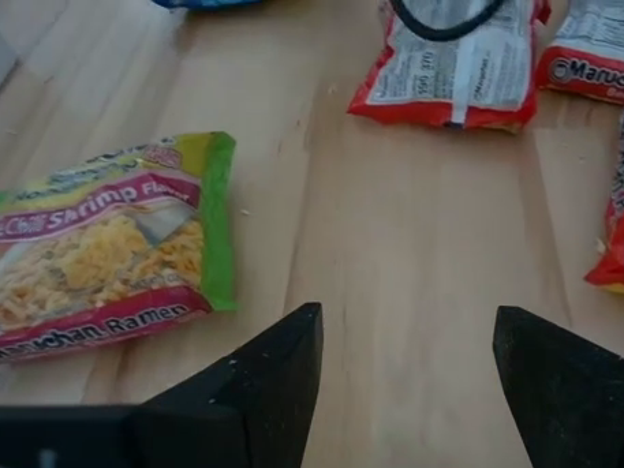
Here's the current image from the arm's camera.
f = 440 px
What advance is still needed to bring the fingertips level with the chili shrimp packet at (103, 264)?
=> The chili shrimp packet at (103, 264): 91 mm.
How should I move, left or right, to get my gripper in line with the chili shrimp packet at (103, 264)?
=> Left, that's it.
